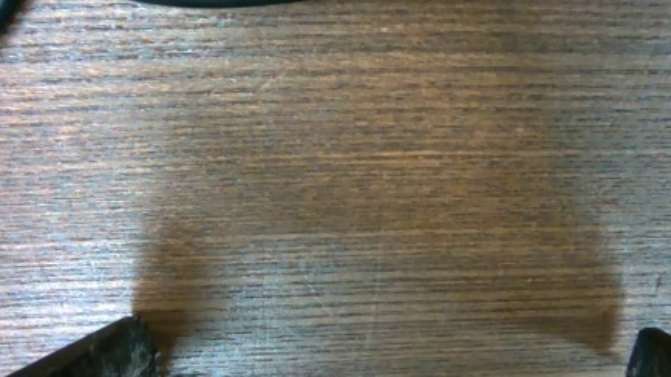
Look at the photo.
- distance from camera to the spot at pixel (175,155): 8.9 centimetres
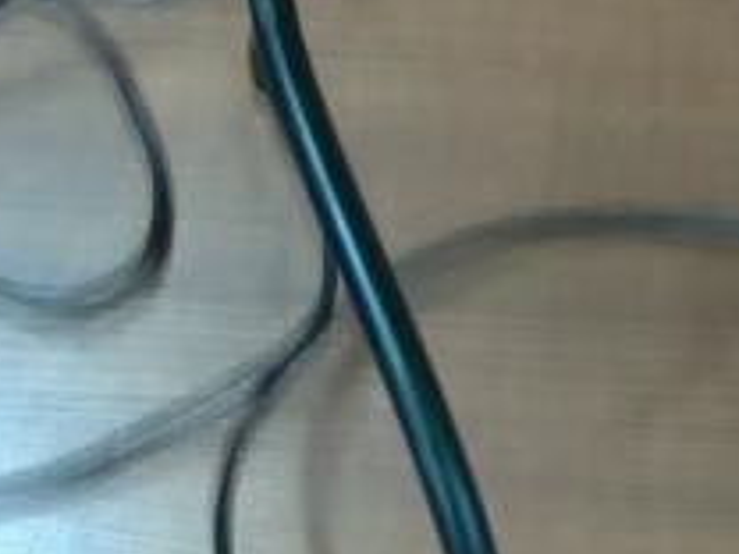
- distance from camera to the spot at pixel (83,26): 31.7 centimetres
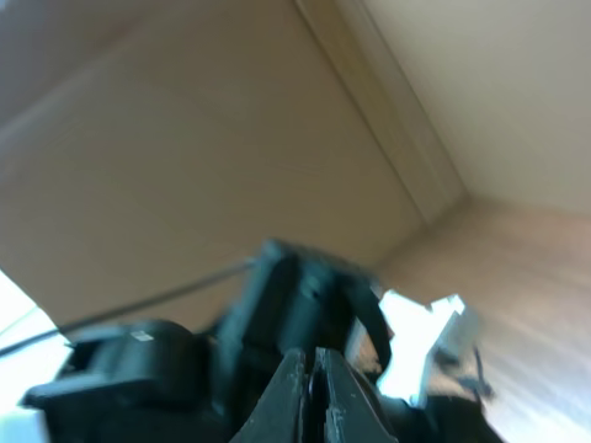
- distance from camera to the spot at pixel (355,147): 73.9 centimetres
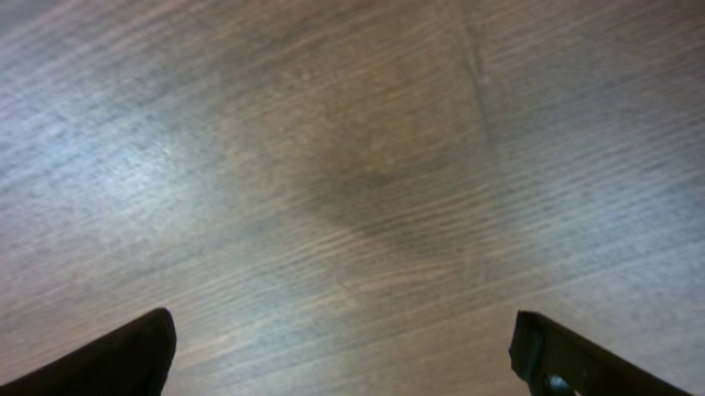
- distance from camera to the spot at pixel (405,326): 16.7 centimetres
